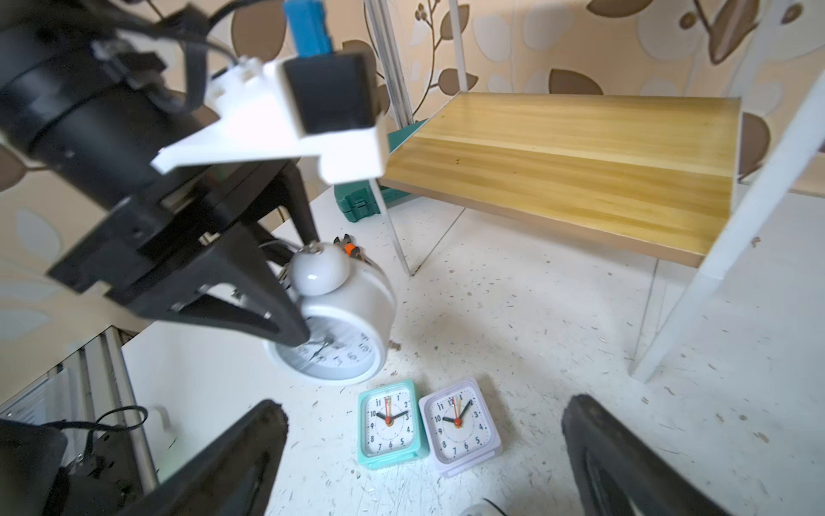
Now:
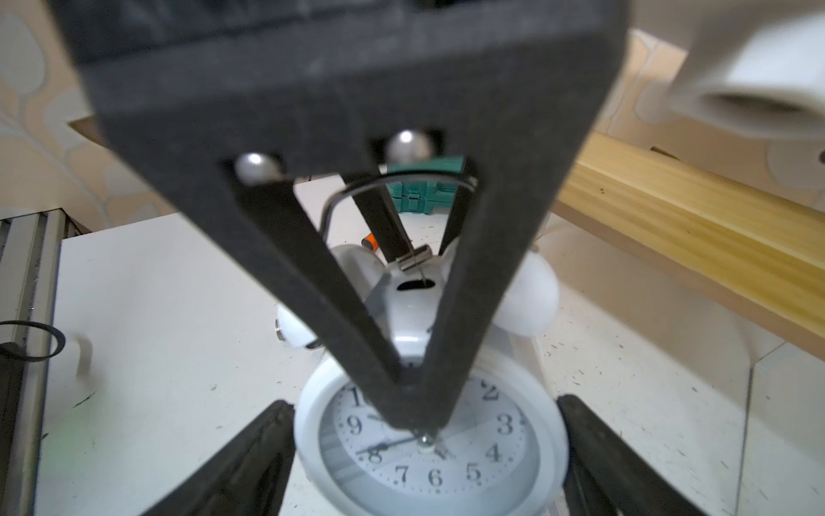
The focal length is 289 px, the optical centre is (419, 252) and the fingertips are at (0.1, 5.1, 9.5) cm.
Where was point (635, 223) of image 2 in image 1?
[475, 183]
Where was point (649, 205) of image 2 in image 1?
[492, 159]
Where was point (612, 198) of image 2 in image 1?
[464, 165]
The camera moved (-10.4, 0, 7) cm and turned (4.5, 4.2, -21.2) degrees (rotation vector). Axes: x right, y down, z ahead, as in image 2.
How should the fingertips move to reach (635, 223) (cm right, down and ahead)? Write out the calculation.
Same point in image 1: (475, 183)
Lens distortion: small
Without the rotation = (475, 183) rotated by (-4.5, -4.2, 21.2) degrees = (470, 227)
Disparity in x = 470 - 635 = -165 px
Pixels from centre = 470 - 419 = 51 px
Depth = (focal length * move right - pixels from centre * move ahead) / disparity = (289 * (-10.4) - 51 * 7) / (-165) = (-3005.6 - 357) / (-165) = -3362.6 / (-165) = 20.4 cm
Right of the camera ~ 15.2 cm
Down from the camera ~ -1.9 cm
Offset = (right, down, depth) - fingertips = (15.2, -1.9, 20.4) - (0.1, 5.1, 9.5) = (15.1, -7.0, 10.9) cm
Would closing now pinch that exact spot? no
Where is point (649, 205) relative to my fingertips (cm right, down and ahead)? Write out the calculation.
Same point in image 1: (492, 159)
Lens distortion: small
Without the rotation = (492, 159) rotated by (-4.5, -4.2, 21.2) degrees = (493, 212)
Disparity in x = 493 - 649 = -156 px
Pixels from centre = 493 - 419 = 74 px
Depth = (focal length * move right - pixels from centre * move ahead) / disparity = (289 * (-10.4) - 74 * 7) / (-156) = (-3005.6 - 518) / (-156) = -3523.6 / (-156) = 22.6 cm
Right of the camera ~ 18.0 cm
Down from the camera ~ -3.4 cm
Offset = (right, down, depth) - fingertips = (18.0, -3.4, 22.6) - (0.1, 5.1, 9.5) = (17.9, -8.5, 13.1) cm
Would closing now pinch that exact spot? no
